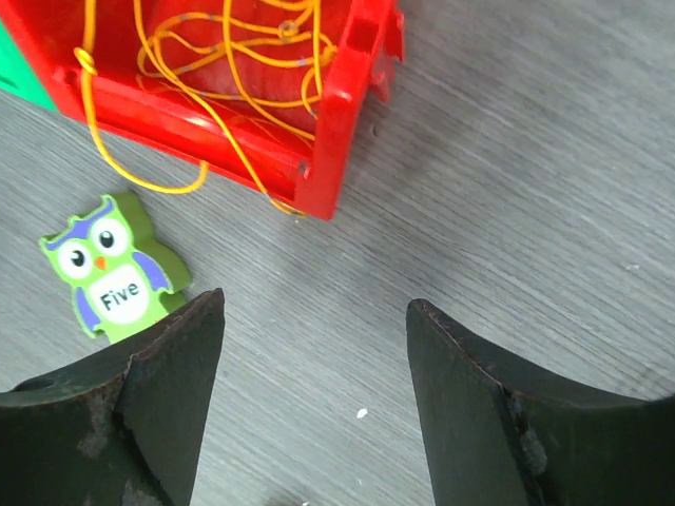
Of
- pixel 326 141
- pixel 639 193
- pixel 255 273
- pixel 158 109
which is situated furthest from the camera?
pixel 255 273

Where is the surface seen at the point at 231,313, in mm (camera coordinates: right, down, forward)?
(-52, 30, 220)

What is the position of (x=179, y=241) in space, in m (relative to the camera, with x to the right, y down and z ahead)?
(-0.076, -0.005, 0.218)

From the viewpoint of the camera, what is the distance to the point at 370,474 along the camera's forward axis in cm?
22.4

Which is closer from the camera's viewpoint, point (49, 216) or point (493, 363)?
point (493, 363)

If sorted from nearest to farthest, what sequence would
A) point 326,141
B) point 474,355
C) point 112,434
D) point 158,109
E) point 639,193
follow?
1. point 112,434
2. point 474,355
3. point 326,141
4. point 158,109
5. point 639,193

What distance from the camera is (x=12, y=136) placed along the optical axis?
0.731ft

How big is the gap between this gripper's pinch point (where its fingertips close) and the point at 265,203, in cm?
7.4

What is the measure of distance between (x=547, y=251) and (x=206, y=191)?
0.152 metres

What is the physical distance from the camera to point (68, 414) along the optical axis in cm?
5.9

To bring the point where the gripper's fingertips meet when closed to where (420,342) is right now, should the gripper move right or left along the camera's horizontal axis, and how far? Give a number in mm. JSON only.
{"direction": "right", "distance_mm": 32}

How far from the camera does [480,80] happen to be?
0.598 feet

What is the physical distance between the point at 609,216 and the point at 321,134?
0.126 m

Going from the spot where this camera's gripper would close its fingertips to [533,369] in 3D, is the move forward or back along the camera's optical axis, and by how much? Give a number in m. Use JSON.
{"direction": "back", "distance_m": 0.060}

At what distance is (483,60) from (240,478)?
23.0 centimetres

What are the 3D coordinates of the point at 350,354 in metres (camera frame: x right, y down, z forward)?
(0.006, 0.048, 0.214)

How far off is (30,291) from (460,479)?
24.1cm

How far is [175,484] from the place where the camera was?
10.3 centimetres

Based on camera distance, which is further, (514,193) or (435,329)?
(514,193)

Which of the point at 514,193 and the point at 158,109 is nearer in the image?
the point at 158,109

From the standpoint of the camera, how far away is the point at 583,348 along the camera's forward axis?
0.195m

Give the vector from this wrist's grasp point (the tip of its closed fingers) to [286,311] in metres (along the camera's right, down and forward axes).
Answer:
(-0.016, 0.010, 0.066)

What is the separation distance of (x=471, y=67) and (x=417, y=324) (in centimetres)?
11.0

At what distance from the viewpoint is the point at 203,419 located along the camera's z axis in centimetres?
12.8

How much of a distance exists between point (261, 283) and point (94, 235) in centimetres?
7.9

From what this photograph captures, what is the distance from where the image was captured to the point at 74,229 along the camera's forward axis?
0.206 metres

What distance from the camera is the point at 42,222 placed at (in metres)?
0.229
